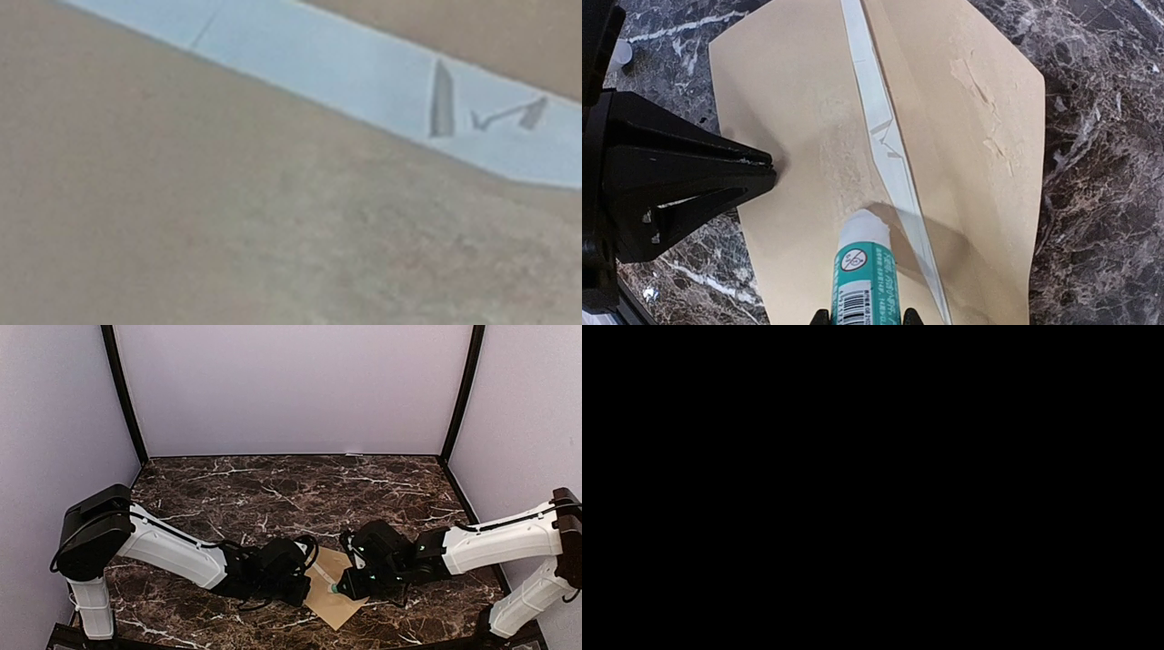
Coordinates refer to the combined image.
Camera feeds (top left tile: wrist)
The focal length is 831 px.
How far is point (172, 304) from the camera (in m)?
0.096
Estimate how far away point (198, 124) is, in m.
0.102
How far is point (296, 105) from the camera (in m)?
0.106
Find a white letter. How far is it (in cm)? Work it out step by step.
Pixel: (269, 39)
Edge pixels: (315, 101), (345, 20)
Size in pixels = √((345 − 315)² + (101 − 20)²) = 86 px
Actual size ≈ 1.2 cm
Distance = focal length × actual size / size in pixels = 831 × 1.2 / 86 = 11.6 cm
